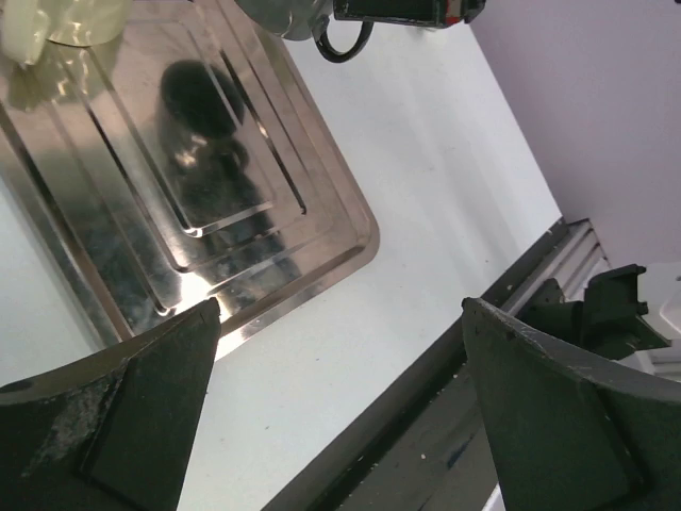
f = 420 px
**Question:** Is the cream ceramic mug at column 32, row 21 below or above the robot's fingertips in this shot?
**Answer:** In the shot, the cream ceramic mug at column 32, row 21 is above the robot's fingertips.

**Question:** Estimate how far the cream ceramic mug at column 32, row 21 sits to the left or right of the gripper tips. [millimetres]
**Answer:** It's 182 millimetres left.

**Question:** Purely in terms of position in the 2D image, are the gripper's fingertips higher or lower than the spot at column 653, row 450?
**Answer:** In the 2D image, the gripper's fingertips appear higher than the spot at column 653, row 450.

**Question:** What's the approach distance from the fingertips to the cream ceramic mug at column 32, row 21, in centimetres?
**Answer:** Close to 18.3 centimetres.

